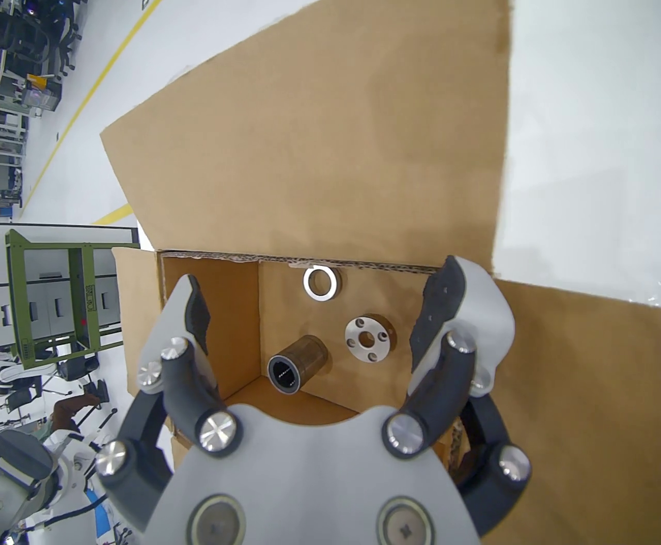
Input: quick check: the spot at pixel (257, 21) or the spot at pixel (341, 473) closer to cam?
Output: spot at pixel (341, 473)
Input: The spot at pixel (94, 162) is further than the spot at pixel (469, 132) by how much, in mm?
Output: 2202
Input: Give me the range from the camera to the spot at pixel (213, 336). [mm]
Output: 358
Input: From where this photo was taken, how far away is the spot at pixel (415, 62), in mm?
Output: 87
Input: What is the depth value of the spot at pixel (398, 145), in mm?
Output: 102
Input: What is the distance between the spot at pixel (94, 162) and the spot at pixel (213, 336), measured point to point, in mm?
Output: 3007
